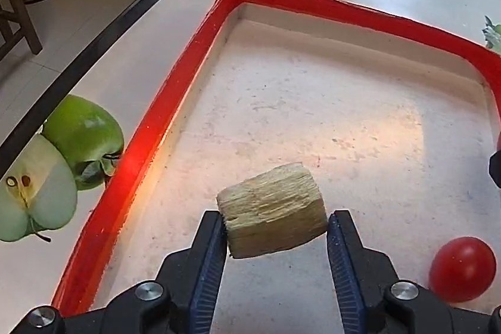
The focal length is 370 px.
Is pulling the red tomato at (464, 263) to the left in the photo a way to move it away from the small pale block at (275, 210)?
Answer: no
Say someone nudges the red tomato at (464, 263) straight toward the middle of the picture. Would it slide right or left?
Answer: left
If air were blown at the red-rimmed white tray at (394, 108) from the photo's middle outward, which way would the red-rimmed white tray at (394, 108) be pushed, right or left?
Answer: right
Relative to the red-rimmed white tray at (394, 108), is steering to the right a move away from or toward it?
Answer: toward
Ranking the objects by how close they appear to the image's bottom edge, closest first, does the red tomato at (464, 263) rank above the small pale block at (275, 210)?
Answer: yes
